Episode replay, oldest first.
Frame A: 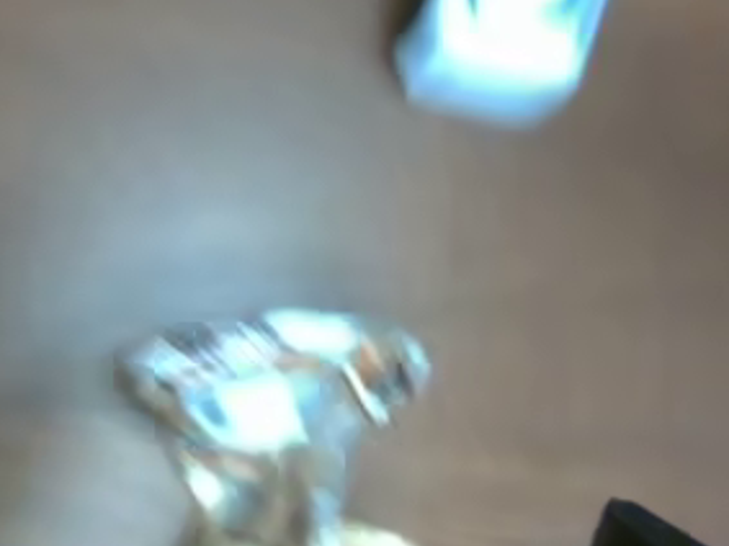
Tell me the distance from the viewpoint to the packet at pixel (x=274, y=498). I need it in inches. 17.1 inches
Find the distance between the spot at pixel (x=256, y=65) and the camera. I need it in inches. 19.4 inches
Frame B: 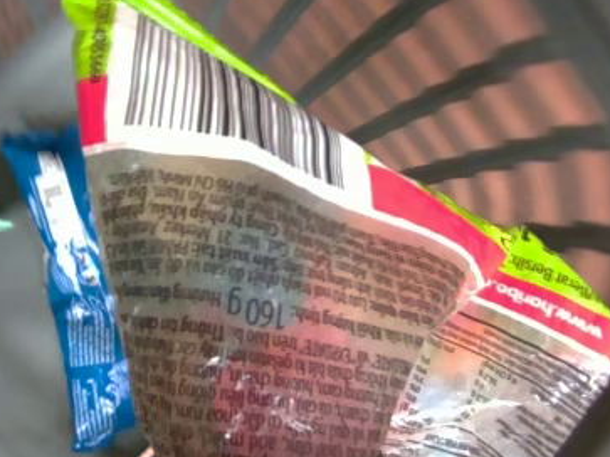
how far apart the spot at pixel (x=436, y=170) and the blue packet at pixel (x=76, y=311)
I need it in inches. 8.6 inches
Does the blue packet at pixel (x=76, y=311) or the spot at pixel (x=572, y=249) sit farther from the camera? the blue packet at pixel (x=76, y=311)
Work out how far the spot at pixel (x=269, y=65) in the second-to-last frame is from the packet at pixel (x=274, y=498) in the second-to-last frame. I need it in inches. 9.8 inches
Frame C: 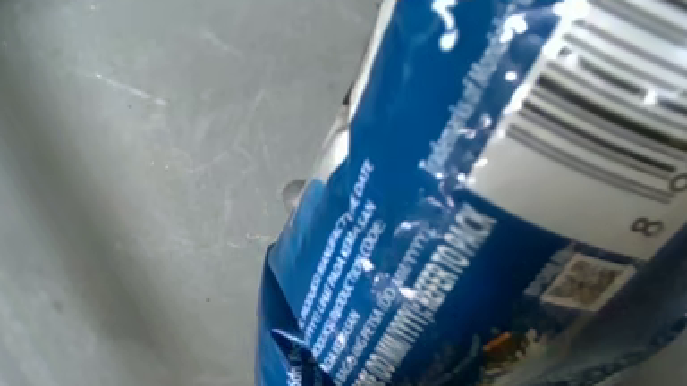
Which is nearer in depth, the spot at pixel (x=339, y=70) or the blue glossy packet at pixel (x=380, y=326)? the blue glossy packet at pixel (x=380, y=326)
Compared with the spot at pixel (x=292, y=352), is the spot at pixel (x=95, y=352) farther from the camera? yes
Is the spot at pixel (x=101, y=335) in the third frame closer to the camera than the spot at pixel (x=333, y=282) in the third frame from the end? yes
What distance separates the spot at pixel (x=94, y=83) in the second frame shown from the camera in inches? 3.1 inches
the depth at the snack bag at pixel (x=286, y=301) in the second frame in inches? 3.0 inches
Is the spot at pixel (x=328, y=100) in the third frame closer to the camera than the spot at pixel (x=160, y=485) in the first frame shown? yes
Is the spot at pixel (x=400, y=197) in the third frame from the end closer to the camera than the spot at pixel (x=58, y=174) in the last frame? no
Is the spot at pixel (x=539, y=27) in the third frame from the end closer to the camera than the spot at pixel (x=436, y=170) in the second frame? no
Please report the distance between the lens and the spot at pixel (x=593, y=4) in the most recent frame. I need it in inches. 1.8 inches
